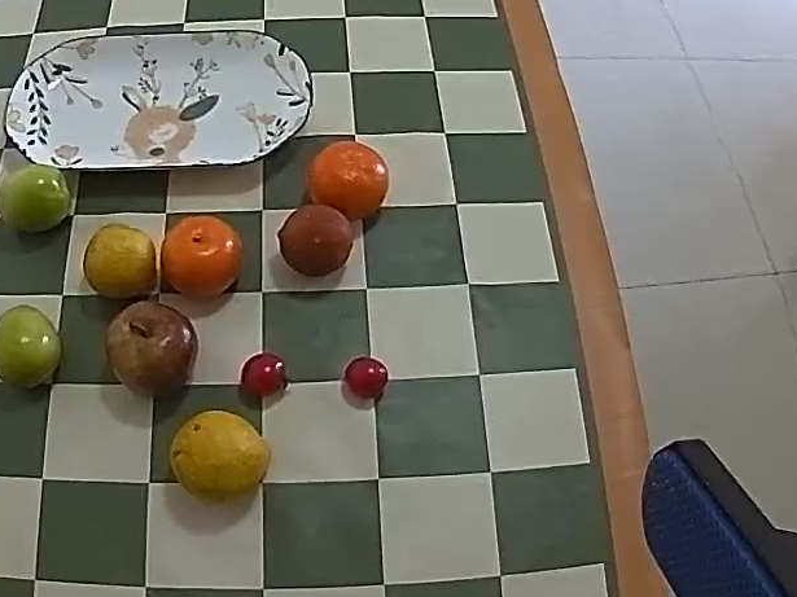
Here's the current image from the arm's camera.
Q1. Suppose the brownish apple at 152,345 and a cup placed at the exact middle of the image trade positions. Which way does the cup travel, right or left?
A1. left

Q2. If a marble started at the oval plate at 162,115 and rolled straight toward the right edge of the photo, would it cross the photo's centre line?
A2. yes

